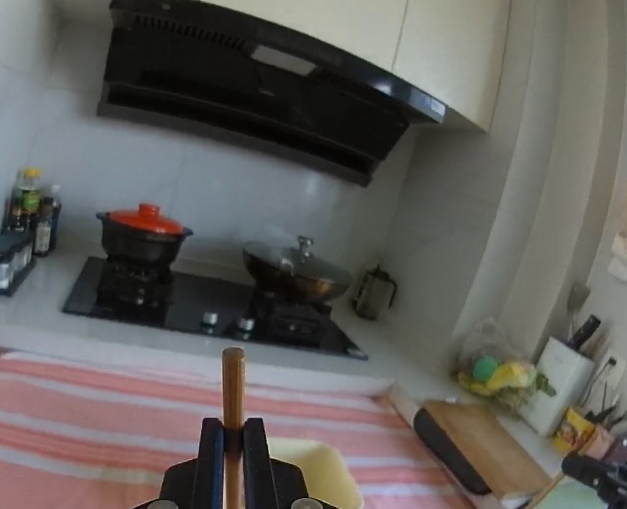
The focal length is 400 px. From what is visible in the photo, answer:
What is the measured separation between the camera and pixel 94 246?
1123 mm

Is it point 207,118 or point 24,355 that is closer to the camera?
point 24,355

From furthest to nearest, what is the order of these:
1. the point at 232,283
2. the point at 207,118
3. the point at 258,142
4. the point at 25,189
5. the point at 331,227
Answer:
the point at 331,227, the point at 232,283, the point at 258,142, the point at 207,118, the point at 25,189

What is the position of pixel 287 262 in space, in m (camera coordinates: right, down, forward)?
(-0.056, 0.018, 0.870)

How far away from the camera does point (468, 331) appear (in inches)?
44.44

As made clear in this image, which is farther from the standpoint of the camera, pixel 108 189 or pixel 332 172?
pixel 332 172

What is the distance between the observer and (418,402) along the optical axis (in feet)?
2.83

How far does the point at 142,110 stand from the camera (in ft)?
3.30

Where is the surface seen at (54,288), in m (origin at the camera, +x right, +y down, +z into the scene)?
(-0.597, 0.060, 0.791)

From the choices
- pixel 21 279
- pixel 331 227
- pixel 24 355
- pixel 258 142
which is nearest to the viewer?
pixel 24 355

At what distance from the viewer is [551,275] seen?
104.1 centimetres

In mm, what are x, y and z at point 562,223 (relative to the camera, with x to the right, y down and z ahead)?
(753, -127, 1036)

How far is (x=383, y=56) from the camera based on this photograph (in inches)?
37.06

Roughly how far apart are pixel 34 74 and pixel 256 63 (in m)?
0.60

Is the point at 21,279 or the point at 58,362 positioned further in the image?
the point at 21,279

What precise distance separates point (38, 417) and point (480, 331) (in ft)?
3.66

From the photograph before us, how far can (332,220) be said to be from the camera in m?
1.43

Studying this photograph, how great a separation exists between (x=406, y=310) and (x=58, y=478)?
1142 mm

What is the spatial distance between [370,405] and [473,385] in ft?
1.17

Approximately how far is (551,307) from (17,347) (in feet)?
4.35

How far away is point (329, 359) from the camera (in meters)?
0.94

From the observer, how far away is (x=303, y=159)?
123.9cm

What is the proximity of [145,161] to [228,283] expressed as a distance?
0.47 metres
